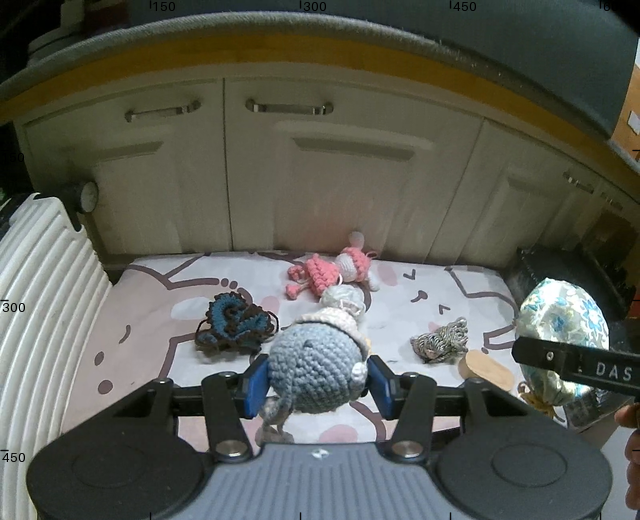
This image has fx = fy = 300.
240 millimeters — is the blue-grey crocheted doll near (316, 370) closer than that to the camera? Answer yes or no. Yes
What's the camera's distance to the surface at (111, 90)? 238 millimeters
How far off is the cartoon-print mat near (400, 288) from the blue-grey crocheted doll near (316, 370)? 380 millimeters
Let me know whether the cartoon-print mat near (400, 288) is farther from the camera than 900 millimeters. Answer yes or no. No
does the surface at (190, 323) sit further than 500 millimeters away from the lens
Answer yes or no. No
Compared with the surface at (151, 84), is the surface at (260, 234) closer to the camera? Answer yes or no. No
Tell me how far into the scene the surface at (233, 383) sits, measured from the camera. 106 millimeters
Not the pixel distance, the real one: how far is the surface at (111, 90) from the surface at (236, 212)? 266 millimeters
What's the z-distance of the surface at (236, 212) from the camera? 428 millimeters
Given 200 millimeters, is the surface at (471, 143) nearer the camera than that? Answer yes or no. No
